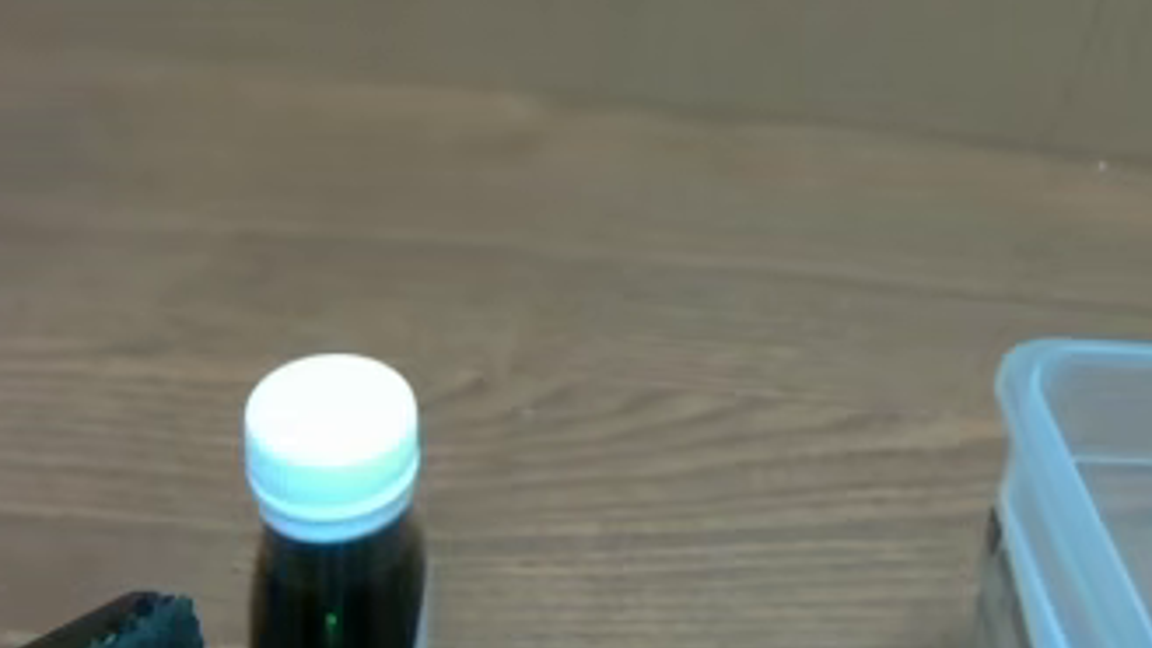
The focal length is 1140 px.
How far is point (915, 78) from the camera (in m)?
0.604
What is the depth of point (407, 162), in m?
0.521
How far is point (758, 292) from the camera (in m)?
0.466
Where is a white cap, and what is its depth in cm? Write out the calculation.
Pixel: (334, 401)
Edge pixels: (332, 355), (332, 541)
Size in pixels = 541 - 355 = 186 px
Actual size: about 3.4 cm
Distance from the camera = focal length * actual size / size in pixels = 1140 * 3.4 / 186 = 20.8 cm
